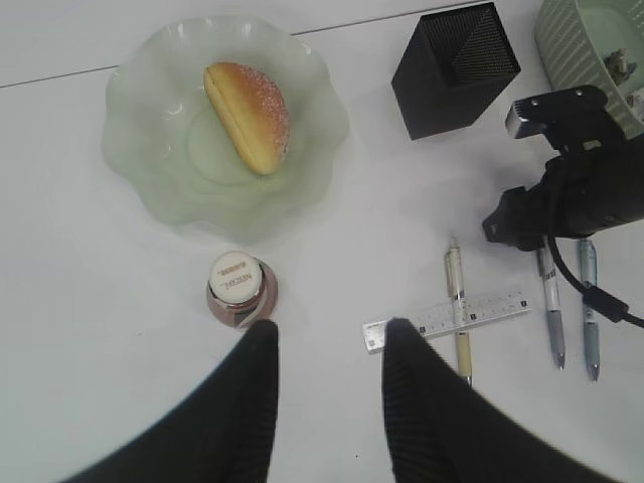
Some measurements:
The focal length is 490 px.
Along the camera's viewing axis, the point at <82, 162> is 48.4 centimeters out.
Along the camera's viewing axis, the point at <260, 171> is 46.6 centimeters out.
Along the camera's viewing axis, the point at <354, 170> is 51.0 centimeters out.
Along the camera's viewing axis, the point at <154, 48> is 46.1 centimeters out.
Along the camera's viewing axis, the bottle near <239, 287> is 30.7 centimeters out.
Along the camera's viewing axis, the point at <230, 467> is 6.7 centimeters out.
